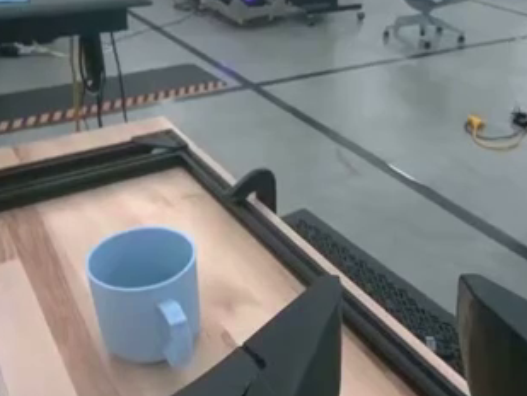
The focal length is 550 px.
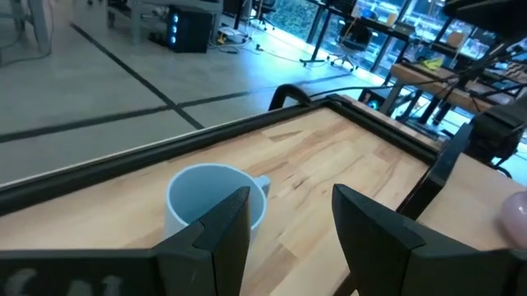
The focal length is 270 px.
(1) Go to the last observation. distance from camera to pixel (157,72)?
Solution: 2.55 metres.
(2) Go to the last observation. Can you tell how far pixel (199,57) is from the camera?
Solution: 3.22 metres.
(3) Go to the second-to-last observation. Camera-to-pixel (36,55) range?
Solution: 3.95 metres.
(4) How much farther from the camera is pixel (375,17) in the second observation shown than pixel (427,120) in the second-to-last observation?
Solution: 0.74 metres.
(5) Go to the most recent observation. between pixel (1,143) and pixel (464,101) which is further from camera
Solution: Pixel (464,101).
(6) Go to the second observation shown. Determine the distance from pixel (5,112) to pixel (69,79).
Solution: 0.57 metres.
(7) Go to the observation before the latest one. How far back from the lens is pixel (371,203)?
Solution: 2.30 metres.
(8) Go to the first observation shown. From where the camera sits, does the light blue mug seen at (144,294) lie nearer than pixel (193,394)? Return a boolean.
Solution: False
